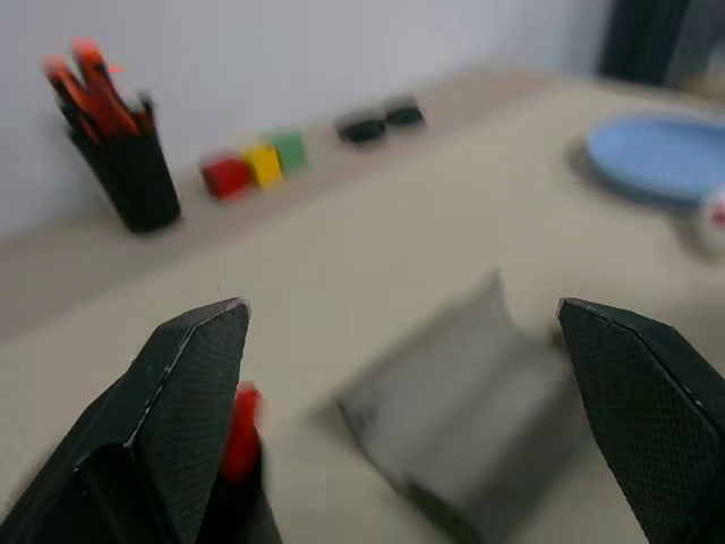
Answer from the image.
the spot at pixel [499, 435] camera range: 267 millimetres.
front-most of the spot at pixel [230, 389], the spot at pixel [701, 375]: The spot at pixel [701, 375].
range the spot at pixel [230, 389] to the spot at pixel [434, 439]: 206 millimetres.
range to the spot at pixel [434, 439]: 269 millimetres.
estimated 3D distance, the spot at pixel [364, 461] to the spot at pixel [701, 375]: 225 millimetres.
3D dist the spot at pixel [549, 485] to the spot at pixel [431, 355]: 111 millimetres.
